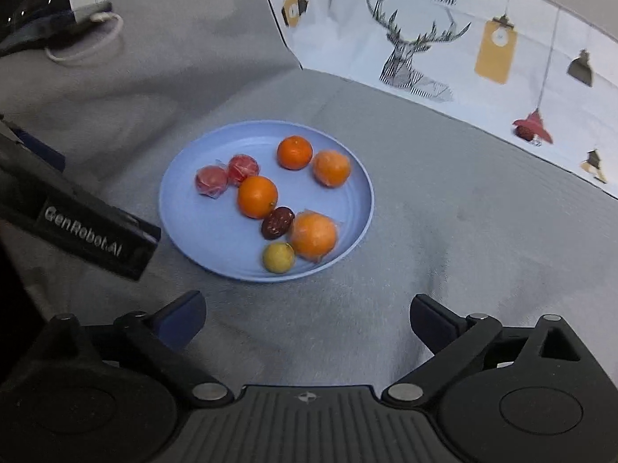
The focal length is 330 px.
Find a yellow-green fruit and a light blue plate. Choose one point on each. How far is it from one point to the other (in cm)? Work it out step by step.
Yellow-green fruit: pixel (278, 257), depth ≈ 26.2 cm
Light blue plate: pixel (205, 239), depth ≈ 28.4 cm
Offset across the image ≈ 6.9 cm
Depth offset = 28.4 - 26.2 = 2.2 cm
Distance = √(offset across the image² + depth offset²) = √(6.9² + 2.2²) = 7.2 cm
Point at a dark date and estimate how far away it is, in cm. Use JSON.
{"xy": [277, 222], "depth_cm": 28.4}
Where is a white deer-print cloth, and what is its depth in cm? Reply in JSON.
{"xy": [466, 49], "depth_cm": 47.8}
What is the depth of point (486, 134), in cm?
44.2
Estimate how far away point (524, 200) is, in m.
0.359
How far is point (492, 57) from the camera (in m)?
0.464
